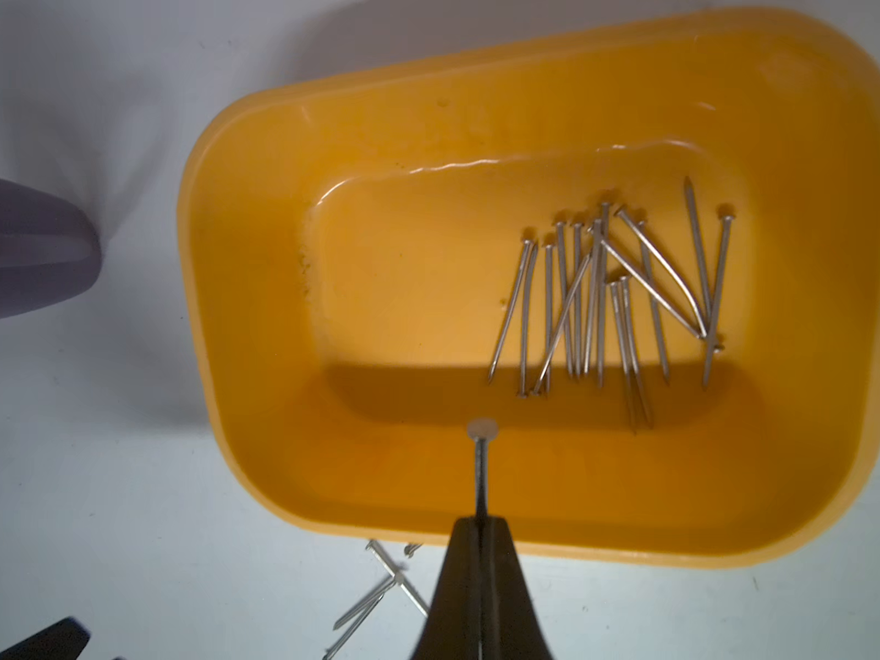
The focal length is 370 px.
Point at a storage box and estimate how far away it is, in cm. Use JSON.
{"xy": [350, 468], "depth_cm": 18.6}
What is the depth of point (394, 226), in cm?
19.1
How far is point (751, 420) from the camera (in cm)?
15.9
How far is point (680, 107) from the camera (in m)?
0.143
